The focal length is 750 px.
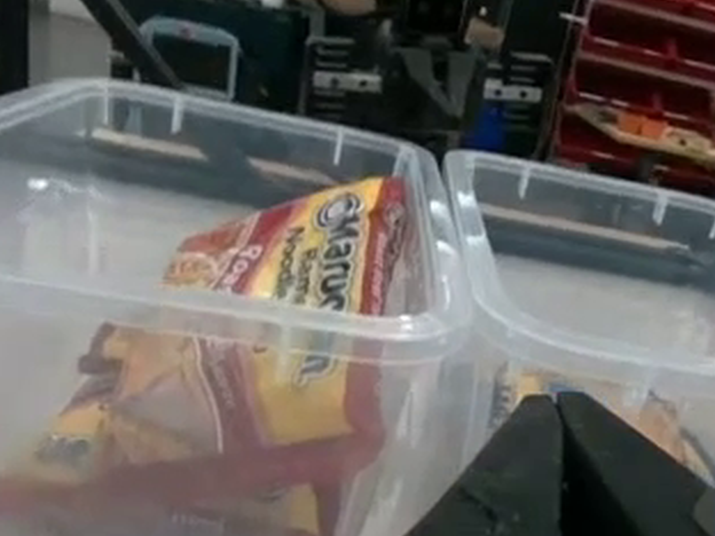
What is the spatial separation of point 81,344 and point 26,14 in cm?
59.0

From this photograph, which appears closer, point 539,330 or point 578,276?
point 539,330

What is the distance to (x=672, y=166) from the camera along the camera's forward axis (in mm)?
2923

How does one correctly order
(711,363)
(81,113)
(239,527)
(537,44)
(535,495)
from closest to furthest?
(535,495), (711,363), (239,527), (81,113), (537,44)

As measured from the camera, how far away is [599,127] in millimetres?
2963

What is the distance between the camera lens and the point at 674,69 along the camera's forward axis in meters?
3.63

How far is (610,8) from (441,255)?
3831mm

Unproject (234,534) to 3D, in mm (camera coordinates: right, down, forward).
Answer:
(-37, 82, 234)

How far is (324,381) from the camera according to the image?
0.20m

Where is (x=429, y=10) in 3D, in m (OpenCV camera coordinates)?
(0.053, -0.184, 0.533)

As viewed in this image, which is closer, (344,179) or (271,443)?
(271,443)

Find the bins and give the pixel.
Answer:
[624, 374]

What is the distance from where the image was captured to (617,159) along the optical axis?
3.11 metres

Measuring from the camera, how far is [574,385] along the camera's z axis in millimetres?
201

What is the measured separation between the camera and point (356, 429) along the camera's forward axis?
8.09 inches

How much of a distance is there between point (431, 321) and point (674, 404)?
0.07 meters

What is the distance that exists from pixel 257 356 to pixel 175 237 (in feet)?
0.79

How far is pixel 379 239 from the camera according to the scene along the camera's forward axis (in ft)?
0.97
